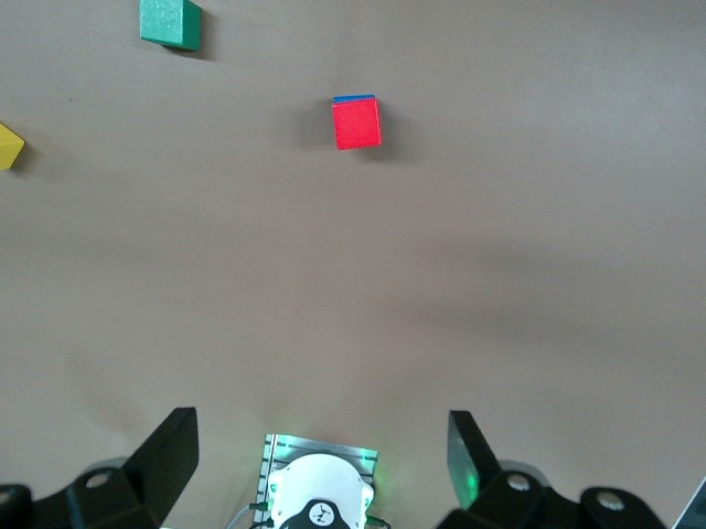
lateral/vertical alignment correction for the red block at (356,118)
Answer: Right: 1.5 centimetres and up: 18.6 centimetres.
